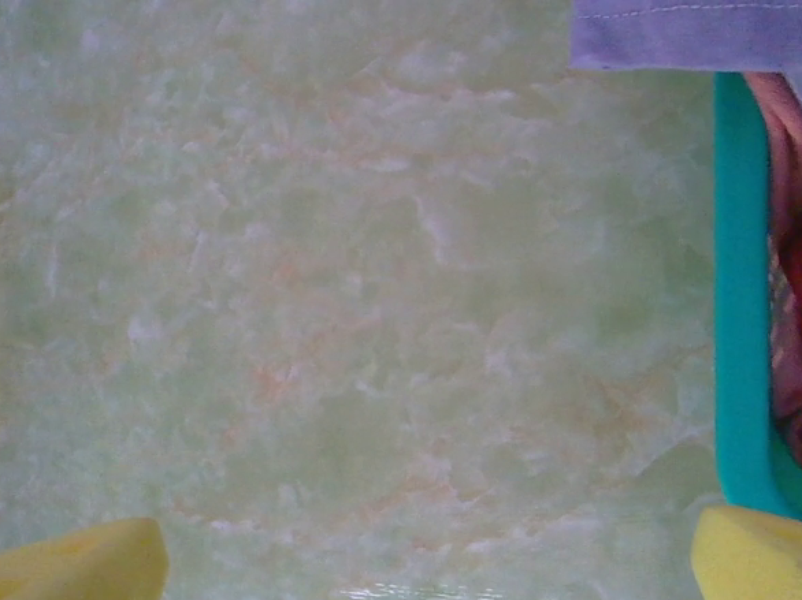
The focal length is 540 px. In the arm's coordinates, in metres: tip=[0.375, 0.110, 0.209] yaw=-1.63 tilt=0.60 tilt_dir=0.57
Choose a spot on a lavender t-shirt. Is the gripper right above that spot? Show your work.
Lavender t-shirt: pixel (702, 33)
Spot straight below the gripper: (571, 411)
Gap right in the image: about 0.053 m
Gap up in the image: about 0.105 m
Image right, in the arm's axes = (cos(yaw), sin(yaw)) = (cos(-1.63), sin(-1.63)) = (-0.059, -0.998)
Image up, in the arm's axes = (-sin(yaw), cos(yaw)) = (0.998, -0.059)
Move = gap right * image right + gap up * image up = 0.053 * (-0.059, -0.998) + 0.105 * (0.998, -0.059) = (0.102, -0.059) m
Target = tip + move = (0.375, 0.110) + (0.102, -0.059) = (0.477, 0.051) m
Distance to move = sqrt(0.102^2 + (-0.059)^2) = 0.118 m
Lined up (within 0.02 m)? 0.118 >= 0.02, so no
